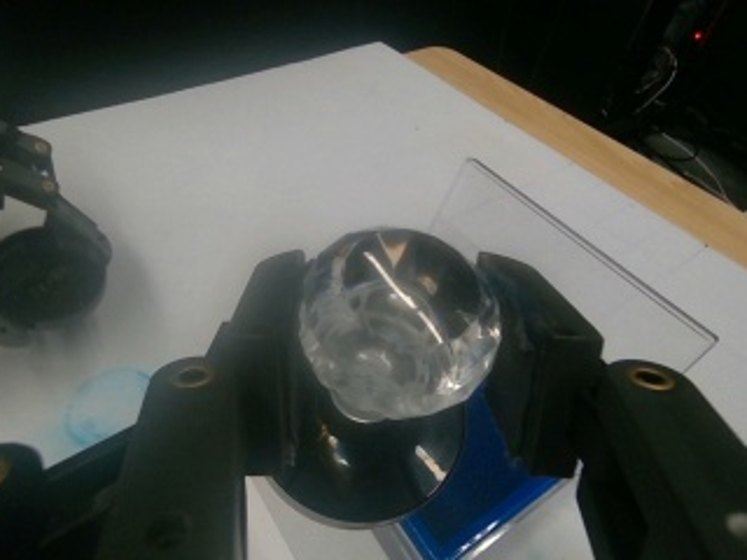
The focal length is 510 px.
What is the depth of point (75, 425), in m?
0.247
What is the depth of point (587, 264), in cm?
22.4
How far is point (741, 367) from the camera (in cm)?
29.3
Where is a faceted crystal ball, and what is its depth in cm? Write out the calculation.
Location: (400, 327)
Edge pixels: (299, 325), (498, 325)
Size in pixels = 498 - 299 = 199 px
Actual size ~ 3.3 cm
Distance from the camera = focal length * actual size / size in pixels = 510 * 3.3 / 199 = 8.5 cm
